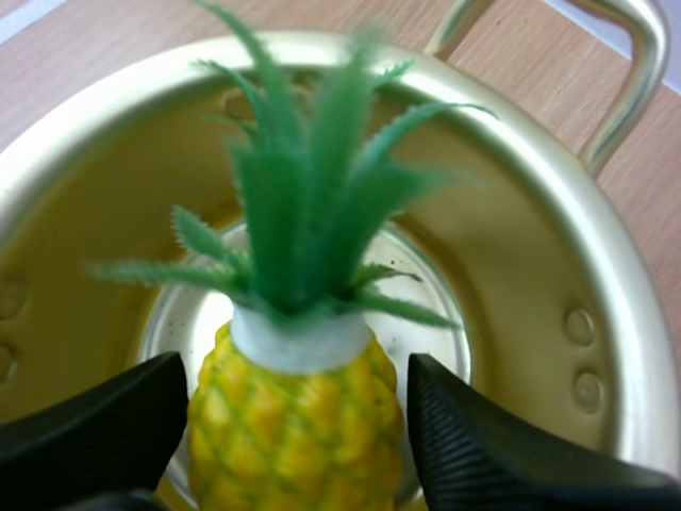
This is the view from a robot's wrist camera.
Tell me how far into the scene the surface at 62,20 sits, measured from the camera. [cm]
18.9 cm.
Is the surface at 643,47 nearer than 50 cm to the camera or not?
Yes.
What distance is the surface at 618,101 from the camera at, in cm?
18.0 cm.
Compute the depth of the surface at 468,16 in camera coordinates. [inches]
7.5 in.
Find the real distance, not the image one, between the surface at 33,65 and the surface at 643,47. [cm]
27.5 cm.
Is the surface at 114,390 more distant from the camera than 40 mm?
Yes.
